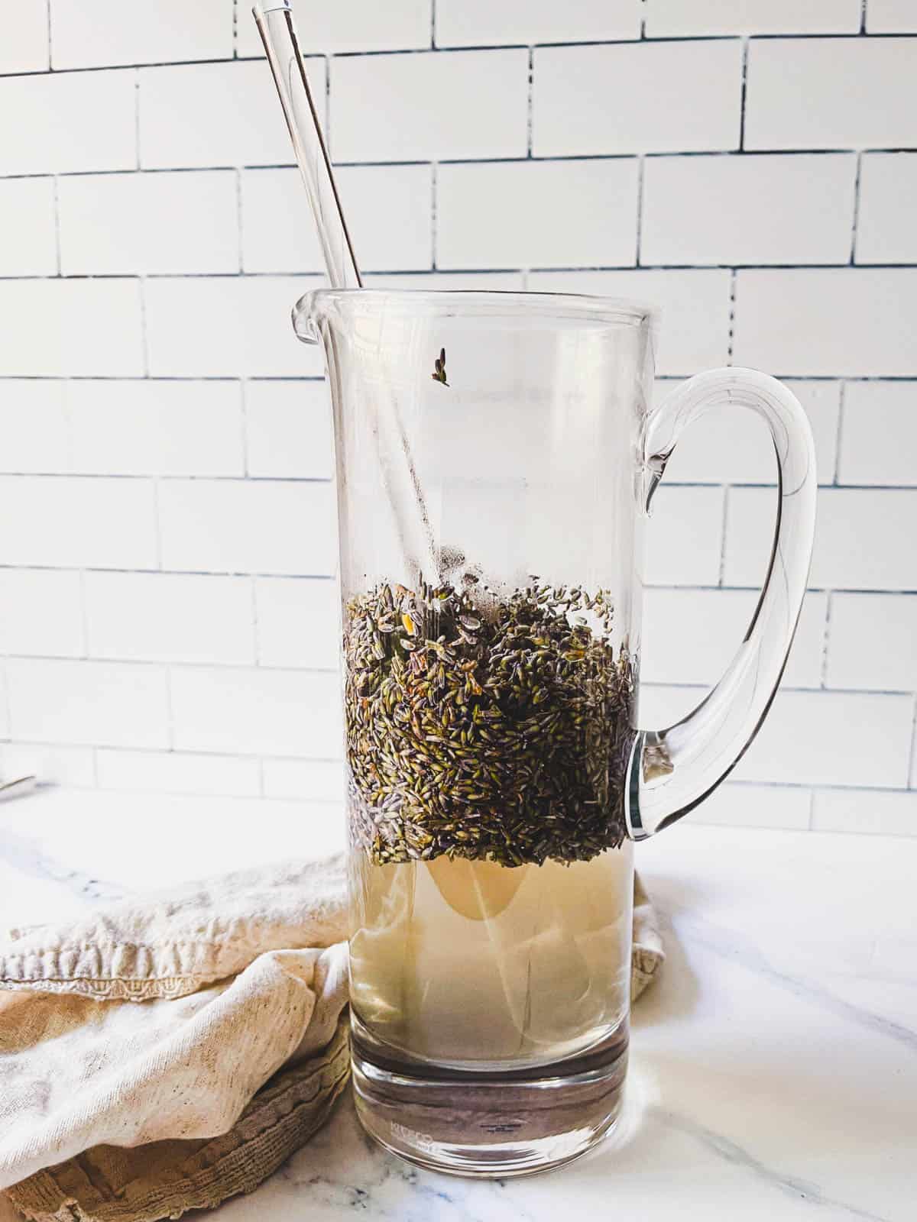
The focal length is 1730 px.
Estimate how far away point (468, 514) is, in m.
0.488
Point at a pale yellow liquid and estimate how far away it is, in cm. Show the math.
Pixel: (492, 957)
Opposite edges: (352, 959), (629, 952)
Size in pixels = √((629 − 352)² + (959 − 952)²) = 277 px
Real size ≈ 8.1 cm
Distance from the camera = focal length × real size / size in pixels = 1730 × 8.1 / 277 = 50.6 cm
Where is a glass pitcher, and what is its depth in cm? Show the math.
Pixel: (513, 699)
Opposite edges: (489, 1170), (532, 296)
Size in pixels = √((532 − 489)² + (1170 − 296)²) = 875 px
Real size ≈ 25.3 cm
Distance from the camera = focal length × real size / size in pixels = 1730 × 25.3 / 875 = 50.0 cm
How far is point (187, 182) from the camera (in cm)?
76.9
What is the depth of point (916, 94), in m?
0.698
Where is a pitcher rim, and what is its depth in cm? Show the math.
Pixel: (490, 299)
Opposite edges: (299, 299), (656, 309)
Size in pixels = √((656 − 299)² + (309 − 299)²) = 357 px
Real size ≈ 9.8 cm
Distance from the camera = focal length × real size / size in pixels = 1730 × 9.8 / 357 = 47.5 cm
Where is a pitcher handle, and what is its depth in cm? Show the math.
Pixel: (772, 622)
Opposite edges: (691, 809), (768, 376)
Size in pixels = √((768 − 691)² + (809 − 376)²) = 440 px
Real size ≈ 13.2 cm
Distance from the camera = focal length × real size / size in pixels = 1730 × 13.2 / 440 = 51.9 cm
